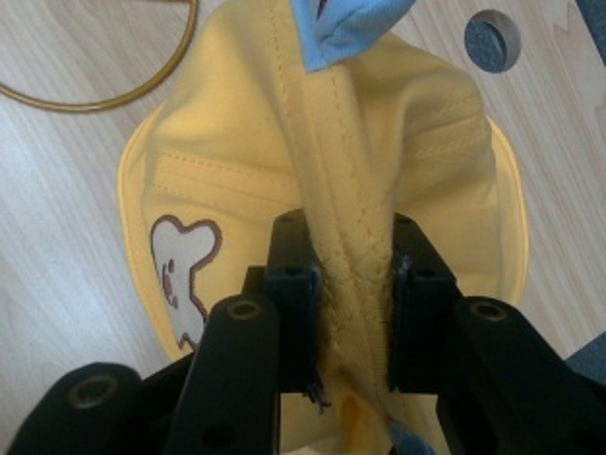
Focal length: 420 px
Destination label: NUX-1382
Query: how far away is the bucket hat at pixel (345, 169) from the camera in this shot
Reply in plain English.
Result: Close to 8.5 cm.
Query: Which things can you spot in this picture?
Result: A yellow fabric item with a cartoon animal patch, blue fabric, a gripper, a cable-like loop and a table with a round hole.
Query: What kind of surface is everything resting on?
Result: It's a light tabletop with a wood-grain look.
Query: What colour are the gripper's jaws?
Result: The gripper's jaws are black.
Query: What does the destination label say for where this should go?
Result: The destination label says NUX-1382.
